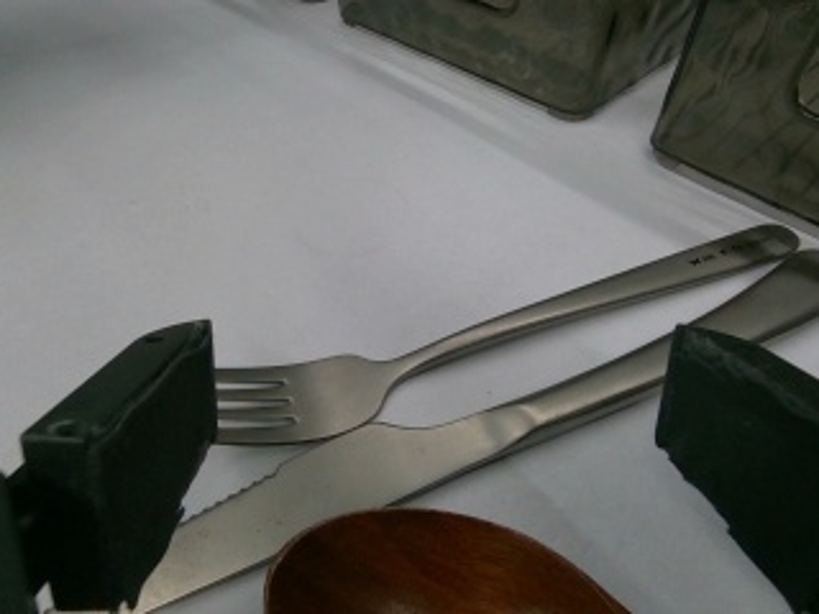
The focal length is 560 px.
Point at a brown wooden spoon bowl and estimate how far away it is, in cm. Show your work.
Pixel: (428, 566)
Endpoints: (277, 561), (569, 561)
Apparent size = 569 - 277 = 292 px
True size ≈ 5.5 cm
Distance = focal length * true size / apparent size = 560 * 5.5 / 292 = 10.5 cm
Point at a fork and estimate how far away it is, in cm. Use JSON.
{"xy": [441, 359], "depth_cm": 14.7}
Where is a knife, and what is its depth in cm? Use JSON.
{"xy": [479, 443], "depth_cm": 13.0}
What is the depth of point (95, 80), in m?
0.27
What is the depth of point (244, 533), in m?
0.12
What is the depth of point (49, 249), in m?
0.19
